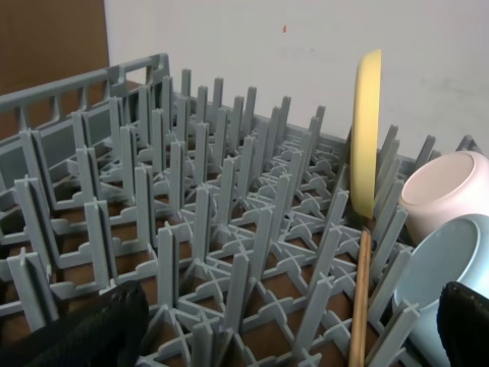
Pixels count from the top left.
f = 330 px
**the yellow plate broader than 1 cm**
Yes

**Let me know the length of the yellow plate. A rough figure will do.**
15 cm, roughly.

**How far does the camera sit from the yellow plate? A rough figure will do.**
Depth: 29 cm.

